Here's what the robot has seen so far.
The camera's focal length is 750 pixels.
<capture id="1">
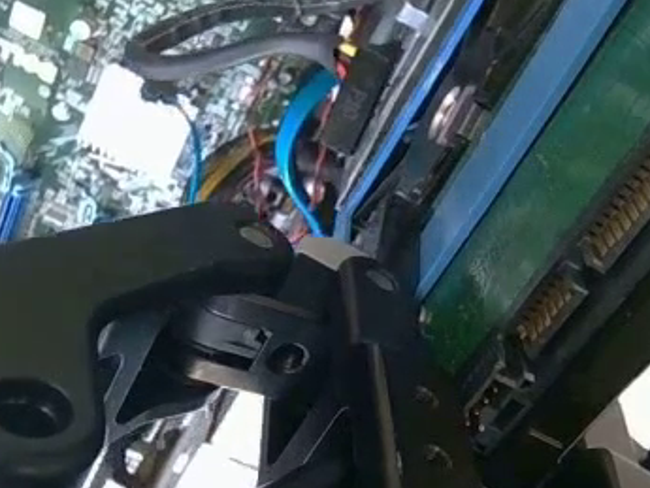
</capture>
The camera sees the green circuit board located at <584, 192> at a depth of 99 mm.
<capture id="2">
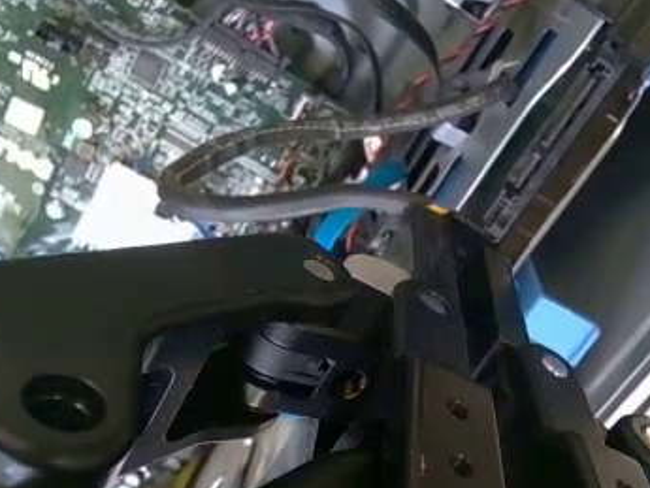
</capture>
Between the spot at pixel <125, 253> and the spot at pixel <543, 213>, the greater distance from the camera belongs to the spot at pixel <543, 213>.
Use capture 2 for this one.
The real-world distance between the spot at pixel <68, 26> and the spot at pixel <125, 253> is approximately 252 mm.
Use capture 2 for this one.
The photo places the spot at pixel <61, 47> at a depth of 318 mm.
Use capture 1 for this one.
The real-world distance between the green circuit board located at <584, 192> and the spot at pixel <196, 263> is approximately 53 mm.
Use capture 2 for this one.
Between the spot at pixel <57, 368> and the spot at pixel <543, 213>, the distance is 150 mm.
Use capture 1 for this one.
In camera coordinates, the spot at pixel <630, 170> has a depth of 92 mm.
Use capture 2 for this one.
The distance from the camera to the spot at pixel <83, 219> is 347 mm.
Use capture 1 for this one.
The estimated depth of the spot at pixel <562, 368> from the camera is 100 mm.
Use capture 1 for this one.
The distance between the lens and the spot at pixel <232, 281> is 104 mm.
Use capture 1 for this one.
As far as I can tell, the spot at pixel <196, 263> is 100 mm from the camera.
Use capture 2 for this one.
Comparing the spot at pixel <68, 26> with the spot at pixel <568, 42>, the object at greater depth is the spot at pixel <68, 26>.
